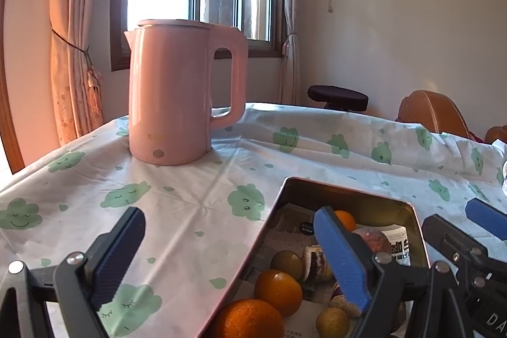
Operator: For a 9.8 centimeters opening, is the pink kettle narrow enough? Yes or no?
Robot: No.
